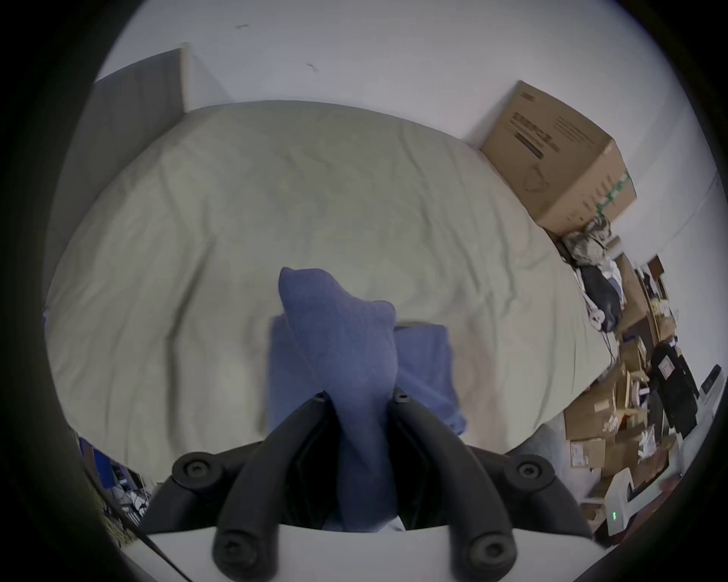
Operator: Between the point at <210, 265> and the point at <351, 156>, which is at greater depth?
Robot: the point at <351, 156>
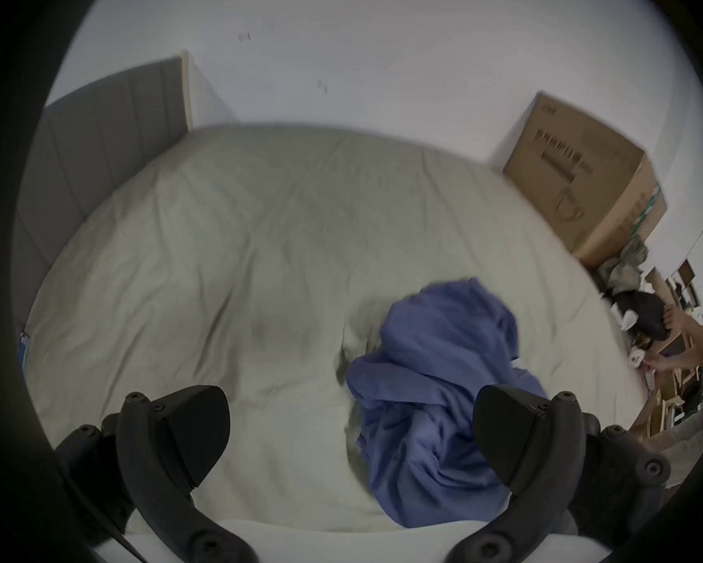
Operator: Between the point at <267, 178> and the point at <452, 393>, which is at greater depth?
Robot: the point at <267, 178>
